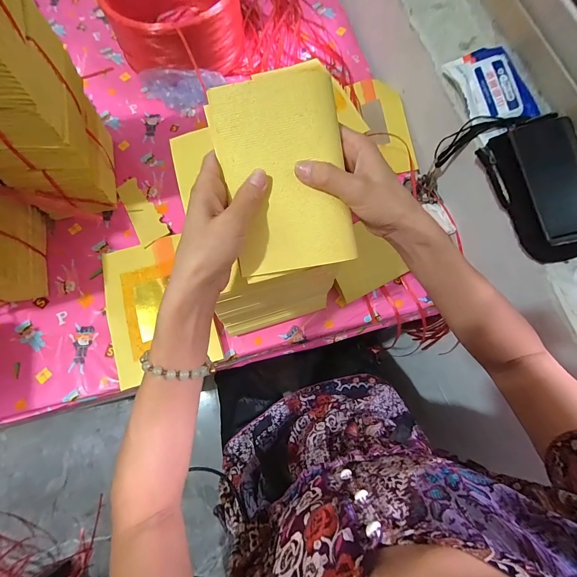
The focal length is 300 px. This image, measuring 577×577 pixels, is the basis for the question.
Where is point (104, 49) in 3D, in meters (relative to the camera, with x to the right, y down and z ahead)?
(-0.410, -0.535, 0.677)

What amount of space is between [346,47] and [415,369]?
0.812m

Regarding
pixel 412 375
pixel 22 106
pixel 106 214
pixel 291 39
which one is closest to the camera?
pixel 22 106

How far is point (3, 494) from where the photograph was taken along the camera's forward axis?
1037mm

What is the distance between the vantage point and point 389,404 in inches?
23.29

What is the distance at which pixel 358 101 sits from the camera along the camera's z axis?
24.77 inches

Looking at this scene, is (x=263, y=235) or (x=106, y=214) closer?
(x=263, y=235)

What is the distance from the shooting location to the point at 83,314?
1.669 feet

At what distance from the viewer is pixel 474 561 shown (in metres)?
0.182

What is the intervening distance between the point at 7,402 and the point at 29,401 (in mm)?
30

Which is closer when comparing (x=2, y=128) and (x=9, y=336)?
(x=2, y=128)

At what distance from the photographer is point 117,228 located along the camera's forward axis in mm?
558

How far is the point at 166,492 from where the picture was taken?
271mm

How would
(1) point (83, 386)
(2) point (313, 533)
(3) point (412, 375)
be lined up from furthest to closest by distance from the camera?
1. (3) point (412, 375)
2. (1) point (83, 386)
3. (2) point (313, 533)

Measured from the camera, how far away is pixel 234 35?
0.629m

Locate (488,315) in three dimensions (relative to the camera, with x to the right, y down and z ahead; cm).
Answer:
(21.3, 2.9, 32.2)

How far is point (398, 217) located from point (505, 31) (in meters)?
0.486

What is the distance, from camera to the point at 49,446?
1.107 m

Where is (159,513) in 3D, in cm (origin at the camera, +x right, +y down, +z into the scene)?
(-11.1, 19.4, 26.1)

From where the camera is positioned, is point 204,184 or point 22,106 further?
point 22,106

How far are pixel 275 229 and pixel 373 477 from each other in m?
0.268

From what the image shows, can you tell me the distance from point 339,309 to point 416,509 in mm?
313

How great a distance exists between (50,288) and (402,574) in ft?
1.994
